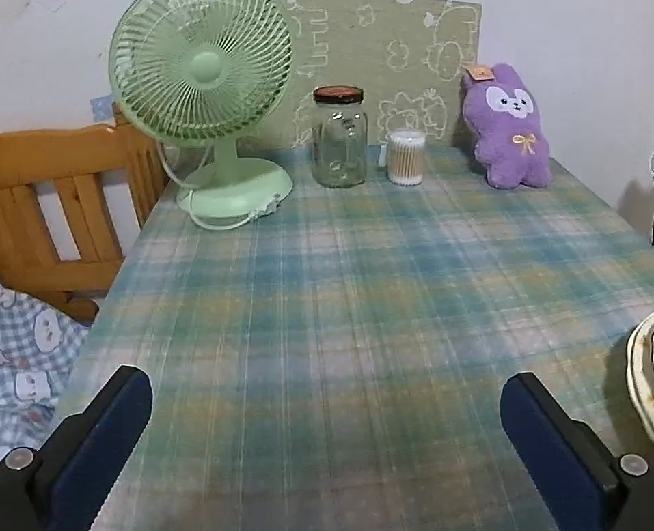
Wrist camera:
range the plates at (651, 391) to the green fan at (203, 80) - 49.9 centimeters.
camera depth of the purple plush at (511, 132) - 57.8 centimeters.
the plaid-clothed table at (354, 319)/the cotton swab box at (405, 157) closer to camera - The plaid-clothed table.
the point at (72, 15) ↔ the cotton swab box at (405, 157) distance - 59.7 centimeters.
